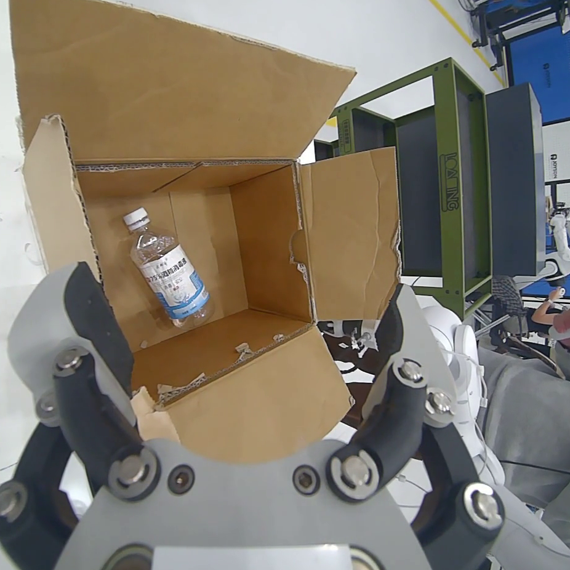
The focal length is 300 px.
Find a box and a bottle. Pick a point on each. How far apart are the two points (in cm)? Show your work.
Box: pixel (160, 86), depth: about 21.0 cm
Bottle: pixel (167, 282), depth: about 34.0 cm
Offset across the image: about 15.0 cm
Depth offset = 34.0 - 21.0 = 13.0 cm
Straight-line distance = sqrt(offset across the image^2 + depth offset^2) = sqrt(15.0^2 + 13.0^2) = 19.8 cm
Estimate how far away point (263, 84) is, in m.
0.254
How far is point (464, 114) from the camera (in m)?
0.929
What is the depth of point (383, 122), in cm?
120.4
